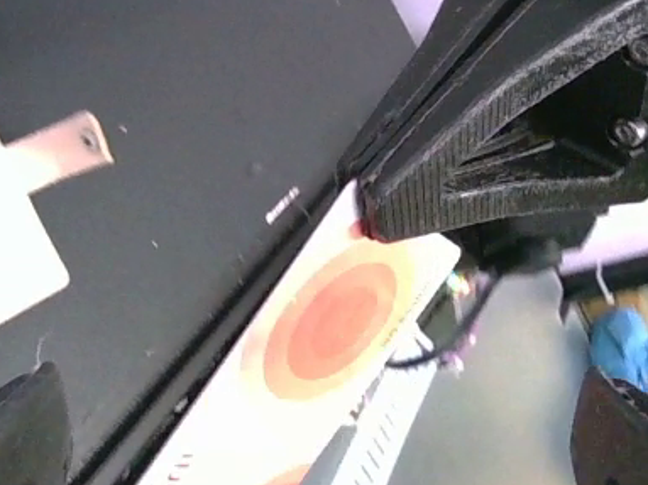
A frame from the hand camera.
<question>Please estimate how far the red-pink card @ (327, 340) lies ahead of the gripper tips along its pointing axis. Answer in centimeters. Just the number.</question>
<answer>4.0</answer>
